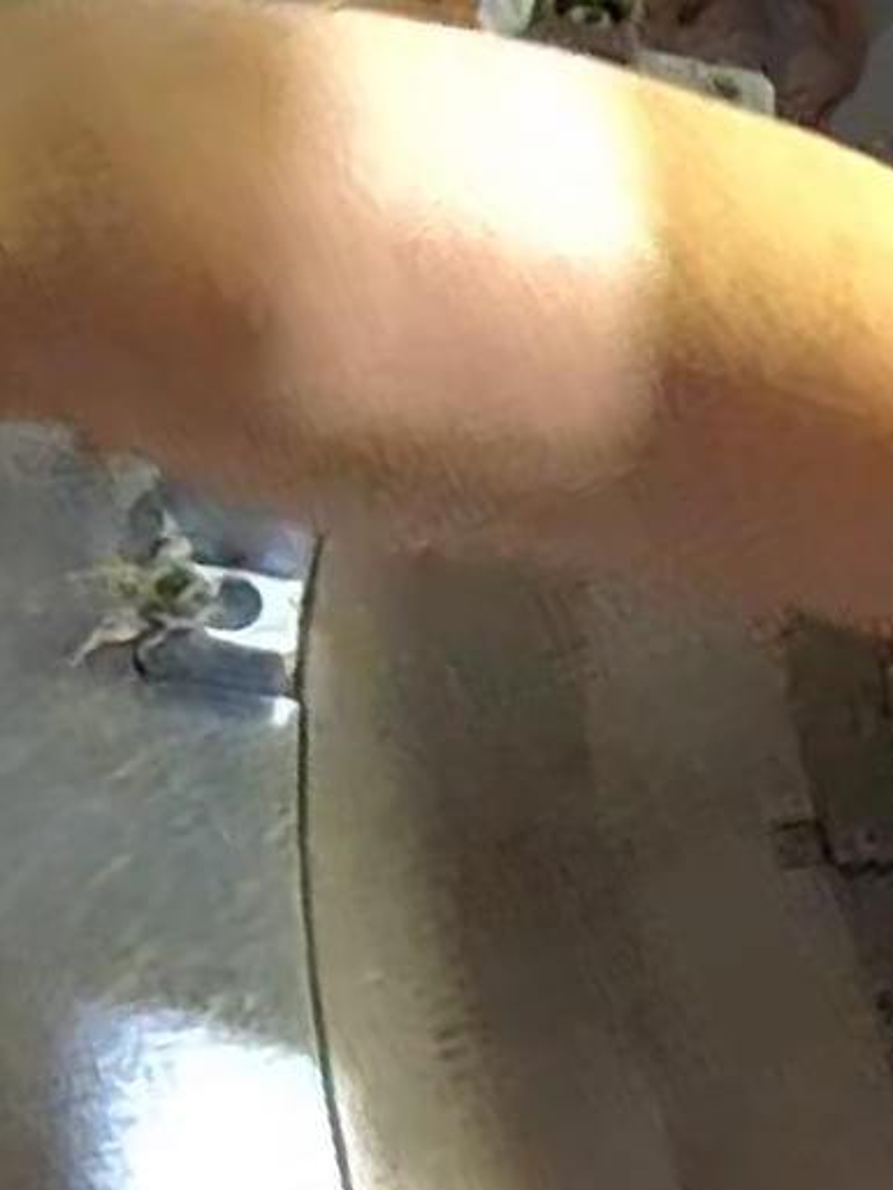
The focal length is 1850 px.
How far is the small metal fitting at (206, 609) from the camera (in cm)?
43.5
